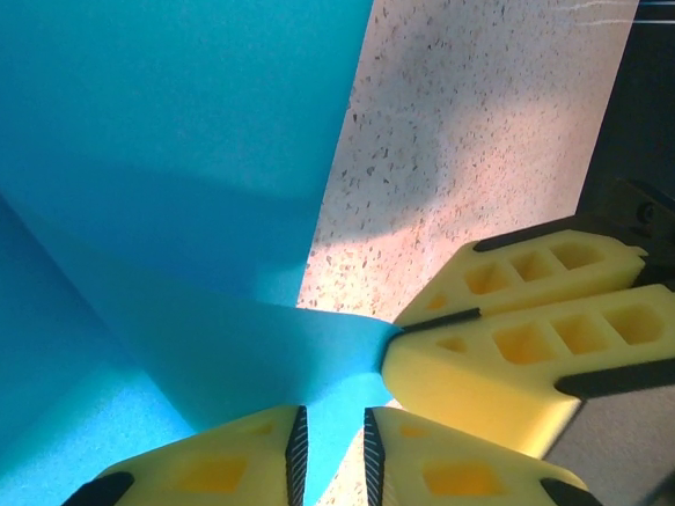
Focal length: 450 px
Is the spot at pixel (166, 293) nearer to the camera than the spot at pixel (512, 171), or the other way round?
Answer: the spot at pixel (166, 293)
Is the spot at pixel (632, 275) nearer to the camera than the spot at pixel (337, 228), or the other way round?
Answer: the spot at pixel (632, 275)
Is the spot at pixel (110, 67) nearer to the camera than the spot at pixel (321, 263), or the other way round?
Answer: the spot at pixel (110, 67)
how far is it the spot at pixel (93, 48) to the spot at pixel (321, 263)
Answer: 87 millimeters
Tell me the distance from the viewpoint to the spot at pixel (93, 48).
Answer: 71 millimeters
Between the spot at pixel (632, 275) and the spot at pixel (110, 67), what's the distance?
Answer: 118 millimeters
